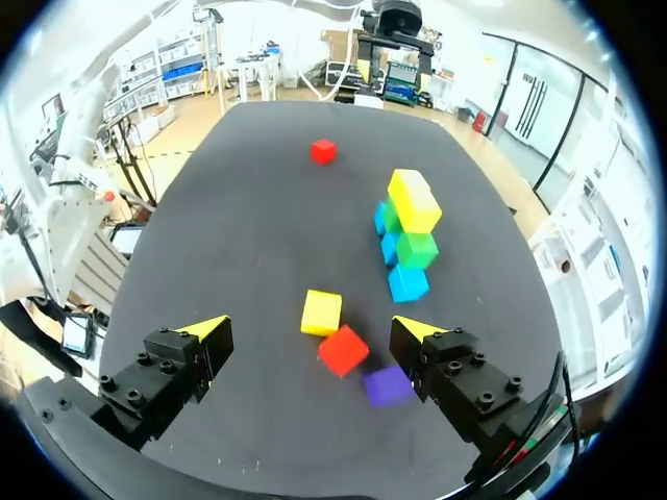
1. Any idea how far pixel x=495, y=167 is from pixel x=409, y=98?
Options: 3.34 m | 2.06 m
2.06 m
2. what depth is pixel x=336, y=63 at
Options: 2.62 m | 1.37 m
2.62 m
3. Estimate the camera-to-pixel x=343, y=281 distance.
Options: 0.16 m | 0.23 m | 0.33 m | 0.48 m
0.23 m
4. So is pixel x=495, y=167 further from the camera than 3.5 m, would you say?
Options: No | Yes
No
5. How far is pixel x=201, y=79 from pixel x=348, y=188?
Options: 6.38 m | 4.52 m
4.52 m
